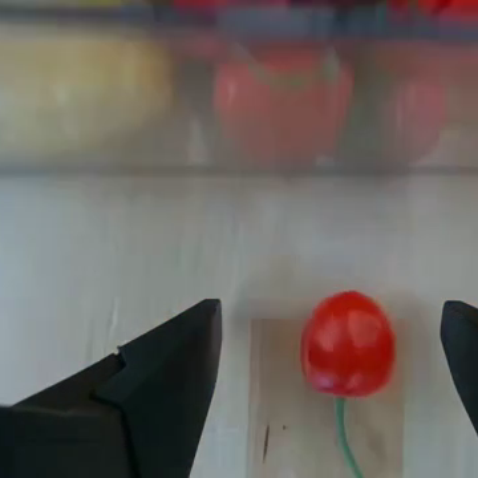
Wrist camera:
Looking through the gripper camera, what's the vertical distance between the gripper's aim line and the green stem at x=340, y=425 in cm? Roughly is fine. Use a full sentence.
In the wrist view, the vertical jog that puts the tool tip in line with the green stem at x=340, y=425 is 3cm down.
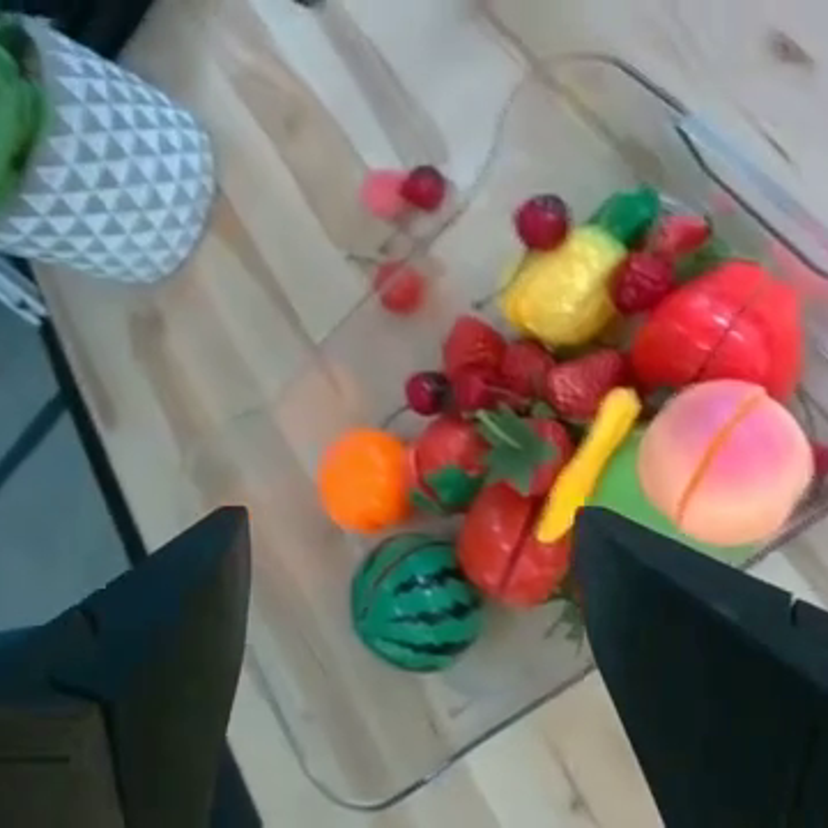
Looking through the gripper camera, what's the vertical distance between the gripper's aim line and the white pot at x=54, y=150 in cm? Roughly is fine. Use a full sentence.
In the wrist view, the vertical jog that puts the tool tip in line with the white pot at x=54, y=150 is 5cm up.
